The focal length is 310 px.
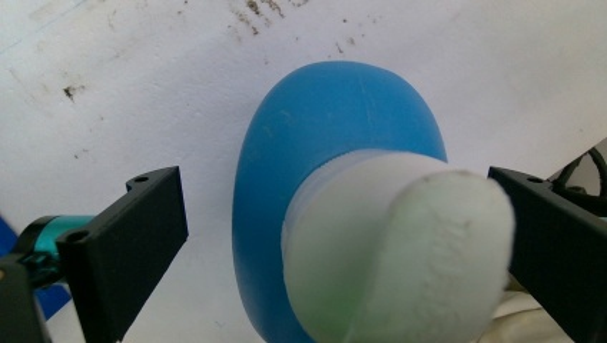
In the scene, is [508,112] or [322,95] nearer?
[322,95]

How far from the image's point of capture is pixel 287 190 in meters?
0.059

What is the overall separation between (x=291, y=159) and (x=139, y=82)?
193 mm

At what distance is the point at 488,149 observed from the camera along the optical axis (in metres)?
0.251

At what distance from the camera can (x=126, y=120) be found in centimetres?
21.1

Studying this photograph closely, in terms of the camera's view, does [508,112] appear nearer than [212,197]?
No

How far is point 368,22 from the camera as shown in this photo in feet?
0.731

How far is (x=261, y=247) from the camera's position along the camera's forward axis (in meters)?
0.064

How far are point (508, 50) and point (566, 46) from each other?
50 mm

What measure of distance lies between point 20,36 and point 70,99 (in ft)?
0.150

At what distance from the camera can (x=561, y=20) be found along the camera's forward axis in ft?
0.796

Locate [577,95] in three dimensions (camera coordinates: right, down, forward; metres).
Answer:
(0.226, -0.063, 0.254)

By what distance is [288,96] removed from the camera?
0.216 feet

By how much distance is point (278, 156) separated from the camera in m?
0.061

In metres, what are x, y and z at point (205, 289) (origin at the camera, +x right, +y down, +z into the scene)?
(-0.075, 0.090, 0.236)

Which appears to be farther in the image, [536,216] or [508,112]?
[508,112]

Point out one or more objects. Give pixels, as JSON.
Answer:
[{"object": "white cap", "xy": [400, 250]}]

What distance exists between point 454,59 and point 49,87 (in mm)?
285
